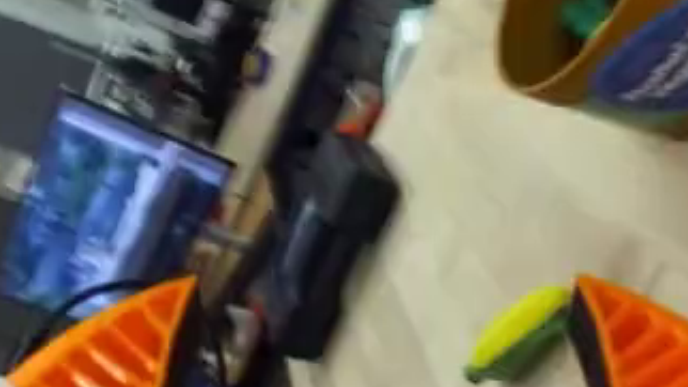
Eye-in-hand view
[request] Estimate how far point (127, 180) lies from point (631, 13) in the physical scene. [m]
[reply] 1.56 m.
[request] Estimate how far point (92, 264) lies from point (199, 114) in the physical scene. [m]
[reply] 1.77 m.
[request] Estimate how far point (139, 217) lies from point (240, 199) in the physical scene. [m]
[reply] 0.44 m.
